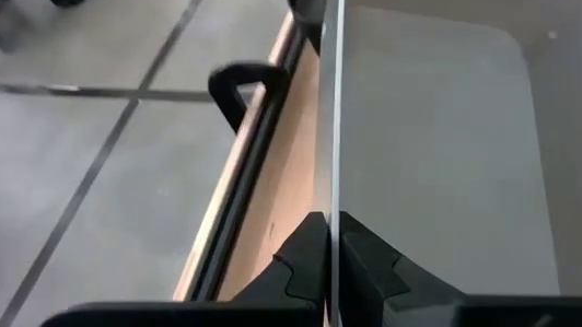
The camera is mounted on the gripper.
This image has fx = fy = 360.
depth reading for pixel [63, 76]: 2.21 metres.
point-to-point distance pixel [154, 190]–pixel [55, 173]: 0.63 metres.
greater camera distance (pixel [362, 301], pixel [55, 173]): Pixel [55, 173].
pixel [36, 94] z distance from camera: 2.17 metres.
